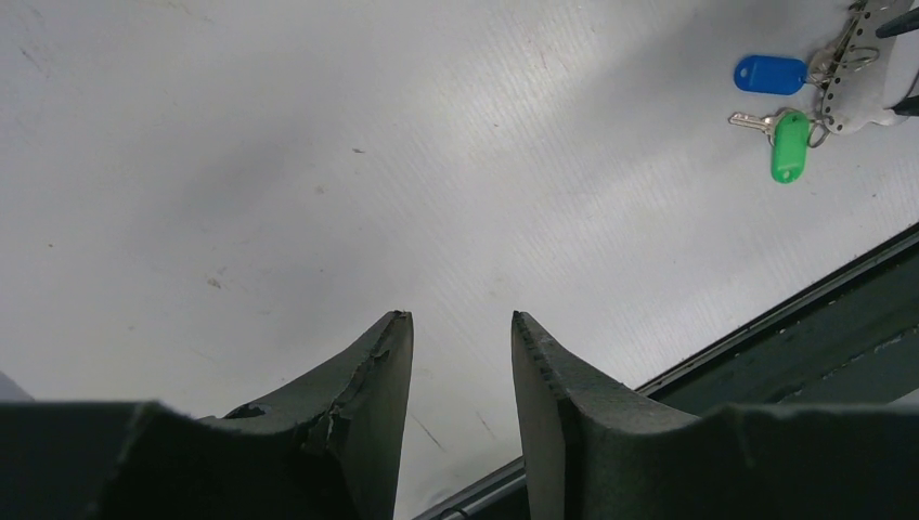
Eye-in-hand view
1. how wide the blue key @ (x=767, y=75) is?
It's about 2.2cm across.
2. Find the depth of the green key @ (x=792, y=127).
It's 31.2cm away.
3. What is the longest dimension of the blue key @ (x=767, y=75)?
Probably 4.4cm.
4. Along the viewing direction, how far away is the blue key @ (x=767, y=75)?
It's roughly 29.7cm from the lens.
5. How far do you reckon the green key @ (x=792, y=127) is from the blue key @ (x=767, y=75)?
Just about 4.2cm.
